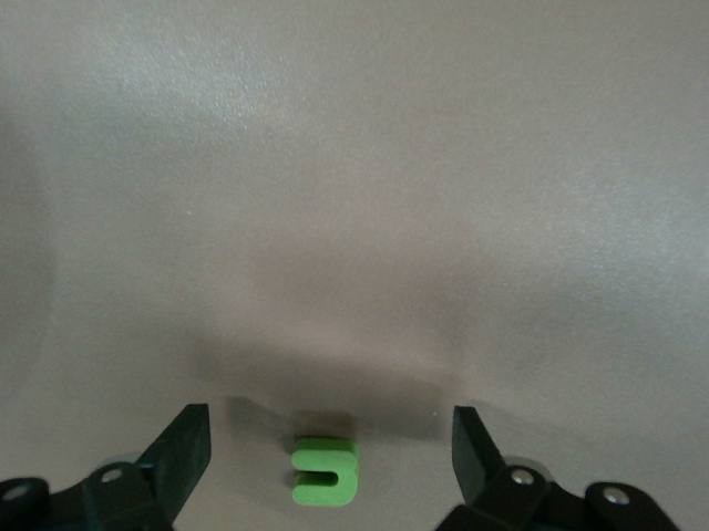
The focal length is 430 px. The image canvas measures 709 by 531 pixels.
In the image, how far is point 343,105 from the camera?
0.456 feet

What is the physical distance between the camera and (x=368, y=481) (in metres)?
0.161

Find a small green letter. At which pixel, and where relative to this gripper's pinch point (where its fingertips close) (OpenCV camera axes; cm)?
[326,474], offset (-0.2, 1.5, -0.2)

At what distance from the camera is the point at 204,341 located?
0.508 feet

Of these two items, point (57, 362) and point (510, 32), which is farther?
point (57, 362)

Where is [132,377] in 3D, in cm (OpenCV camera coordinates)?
(-8.4, 4.0, 15.9)

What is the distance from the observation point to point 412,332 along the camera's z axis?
0.150 metres

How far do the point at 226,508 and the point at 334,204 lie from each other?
12.5 centimetres

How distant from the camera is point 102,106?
14.3 cm

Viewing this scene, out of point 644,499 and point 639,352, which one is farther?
point 639,352

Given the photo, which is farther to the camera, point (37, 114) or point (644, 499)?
point (37, 114)

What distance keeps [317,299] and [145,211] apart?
0.067m

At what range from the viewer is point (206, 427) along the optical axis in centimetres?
14.9

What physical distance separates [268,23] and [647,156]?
0.423 ft

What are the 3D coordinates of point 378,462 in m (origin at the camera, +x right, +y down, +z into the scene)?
(0.008, 0.072, 0.160)

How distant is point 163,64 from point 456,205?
4.22 inches

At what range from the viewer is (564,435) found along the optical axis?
0.506ft

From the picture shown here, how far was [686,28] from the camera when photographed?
13.0cm
